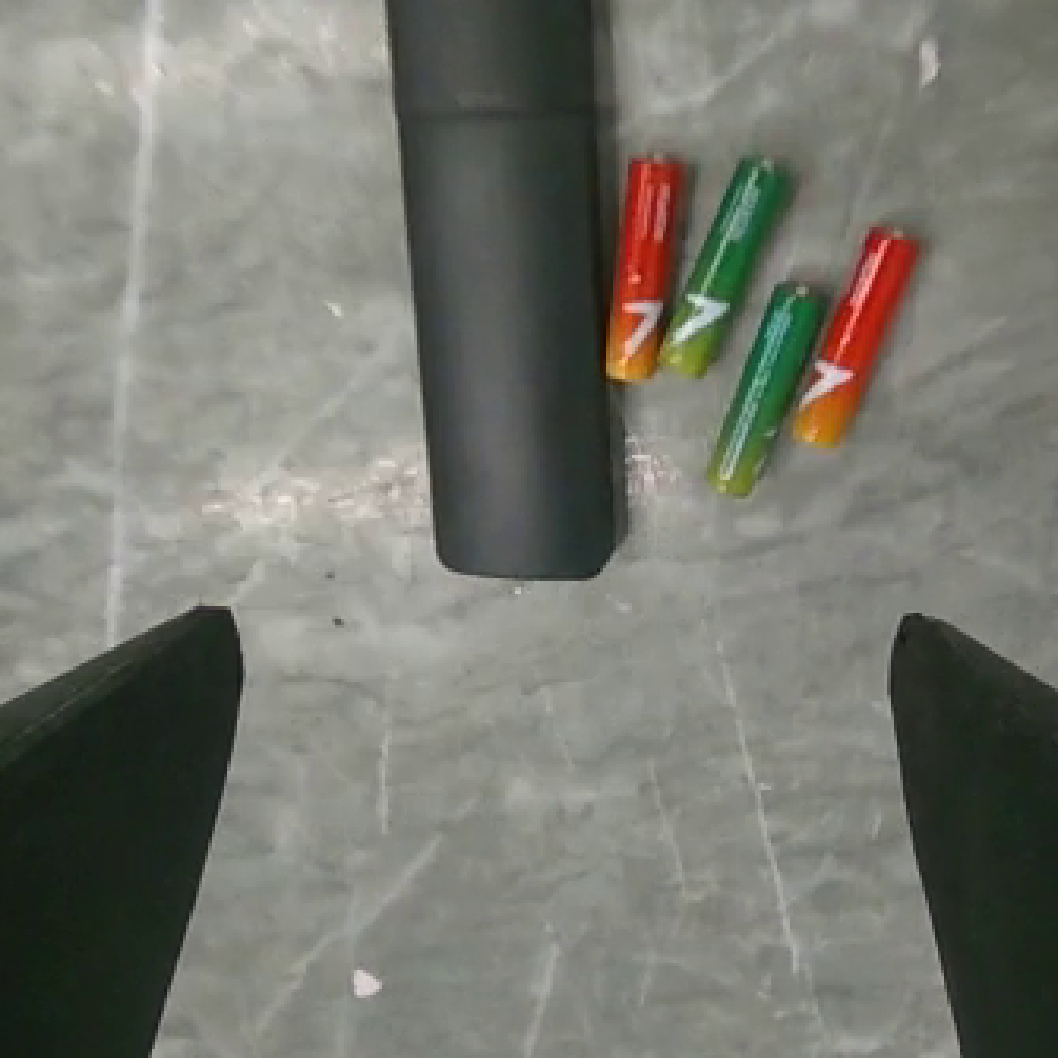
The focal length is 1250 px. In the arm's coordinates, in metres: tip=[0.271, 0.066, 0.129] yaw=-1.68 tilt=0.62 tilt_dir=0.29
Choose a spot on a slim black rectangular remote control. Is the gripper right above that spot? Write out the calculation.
Slim black rectangular remote control: at (494, 178)
Spot straight below the gripper: (723, 421)
Error right in the image ≈ -0.043 m
Error up in the image ≈ 0.047 m
Image right, in the arm's axes = (cos(yaw), sin(yaw)) = (cos(-1.68), sin(-1.68)) = (-0.109, -0.994)
Image up, in the arm's axes = (-sin(yaw), cos(yaw)) = (0.994, -0.109)
Move = error right * image right + error up * image up = -0.043 * (-0.109, -0.994) + 0.047 * (0.994, -0.109) = (0.051, 0.038) m
Goal = tip + move = (0.271, 0.066) + (0.051, 0.038) = (0.322, 0.104) m
Length of the move = sqrt(0.051^2 + 0.038^2) = 0.064 m
Lined up (within 0.02 m)? 0.064 >= 0.02, so no
